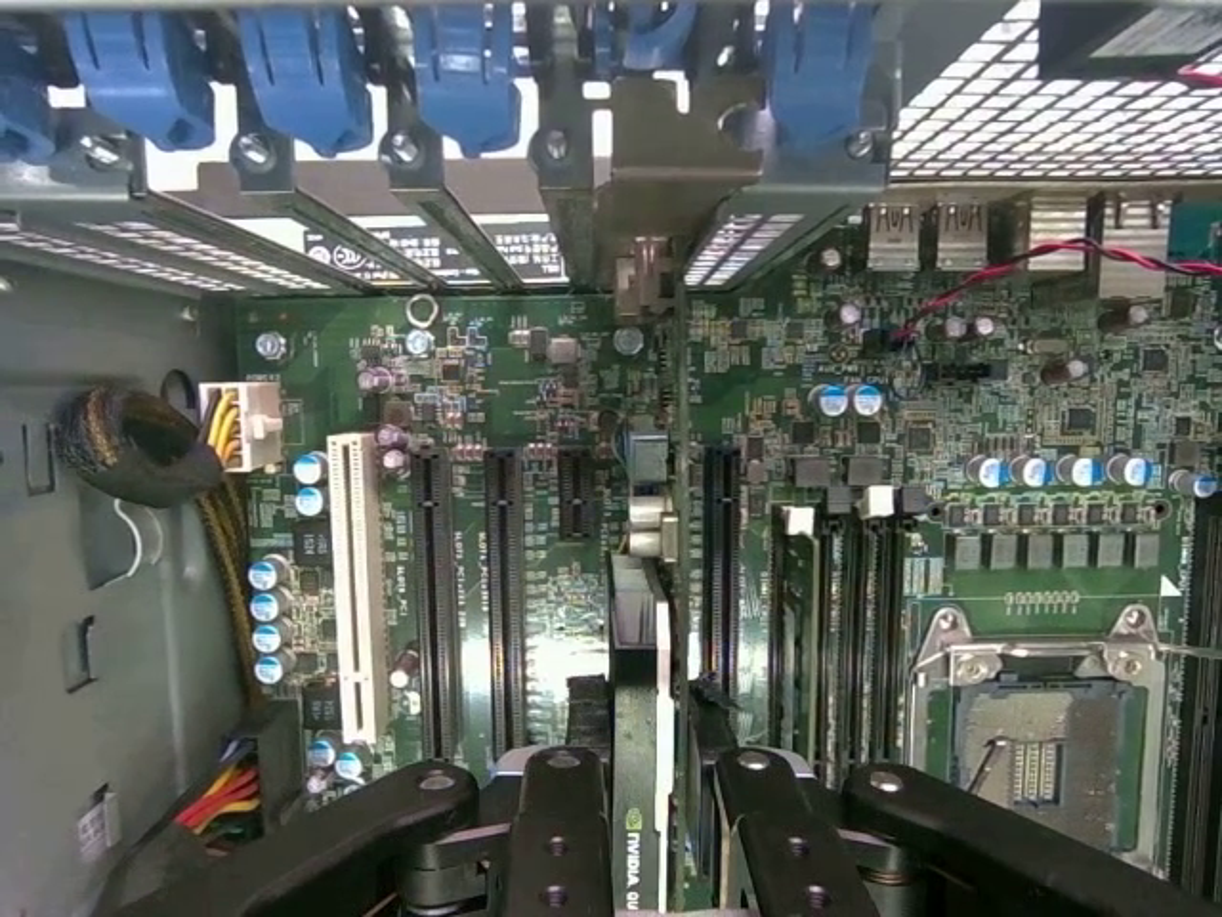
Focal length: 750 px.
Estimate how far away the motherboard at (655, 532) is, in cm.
21.7
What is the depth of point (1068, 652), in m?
0.215
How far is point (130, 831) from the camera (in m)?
0.172
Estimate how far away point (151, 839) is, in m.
0.169
